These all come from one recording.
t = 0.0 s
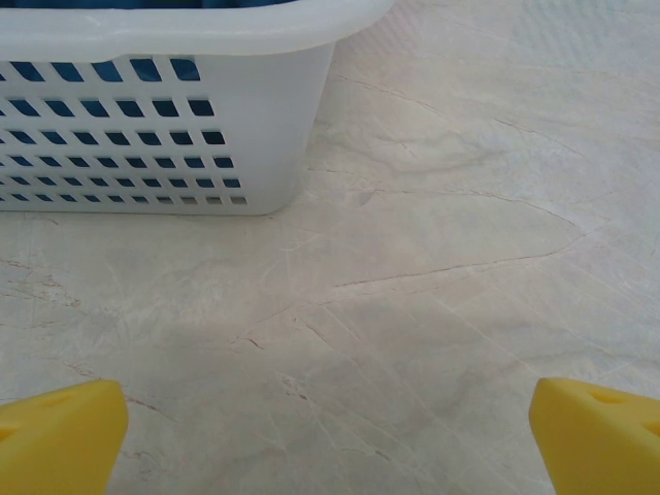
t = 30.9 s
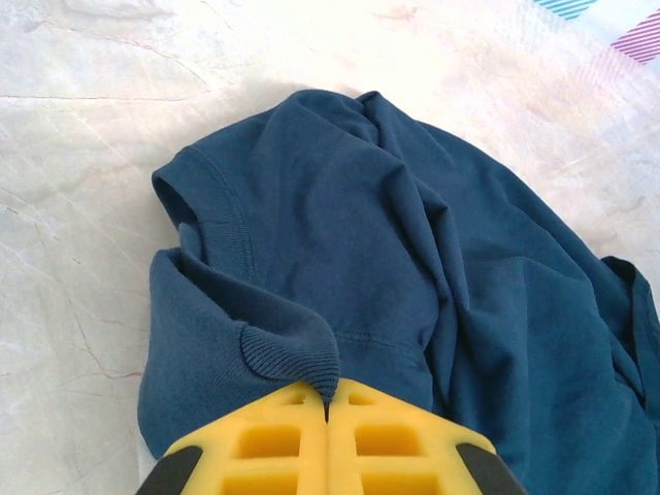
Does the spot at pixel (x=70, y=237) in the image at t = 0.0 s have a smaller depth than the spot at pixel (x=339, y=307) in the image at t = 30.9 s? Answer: Yes
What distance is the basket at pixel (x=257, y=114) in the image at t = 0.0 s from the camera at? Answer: ~117 mm
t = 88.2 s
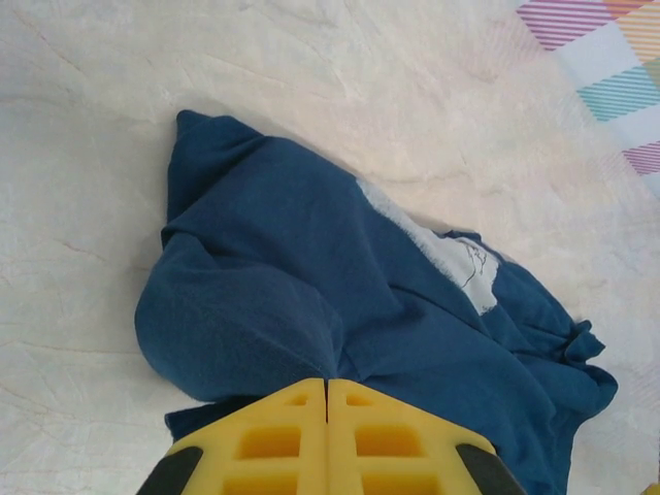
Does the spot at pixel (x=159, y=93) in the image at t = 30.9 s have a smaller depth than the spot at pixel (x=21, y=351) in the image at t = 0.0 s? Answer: No
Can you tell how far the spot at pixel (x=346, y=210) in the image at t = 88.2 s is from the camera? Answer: ~277 mm
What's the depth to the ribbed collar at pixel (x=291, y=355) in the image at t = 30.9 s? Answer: ~99 mm
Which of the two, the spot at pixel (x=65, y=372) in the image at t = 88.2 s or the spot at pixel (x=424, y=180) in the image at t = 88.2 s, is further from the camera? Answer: The spot at pixel (x=424, y=180) in the image at t = 88.2 s
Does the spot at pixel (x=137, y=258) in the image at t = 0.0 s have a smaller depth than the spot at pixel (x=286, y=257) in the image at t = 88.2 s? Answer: Yes
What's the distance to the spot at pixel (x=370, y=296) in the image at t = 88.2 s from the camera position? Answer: ~287 mm
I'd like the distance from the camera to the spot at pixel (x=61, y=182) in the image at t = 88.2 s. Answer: ~217 mm
